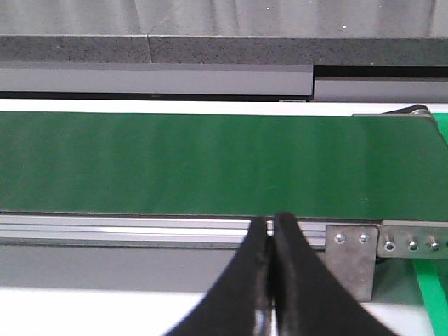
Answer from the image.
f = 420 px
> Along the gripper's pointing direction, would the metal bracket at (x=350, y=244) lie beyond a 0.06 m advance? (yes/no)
yes
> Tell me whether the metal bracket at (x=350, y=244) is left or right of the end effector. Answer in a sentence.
The side of the gripper that the metal bracket at (x=350, y=244) is on is the right.
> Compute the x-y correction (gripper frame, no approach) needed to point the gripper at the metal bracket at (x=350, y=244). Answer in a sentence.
The alignment correction needed for the metal bracket at (x=350, y=244) in the tool frame is 0.050 m to the right and 0.095 m down.
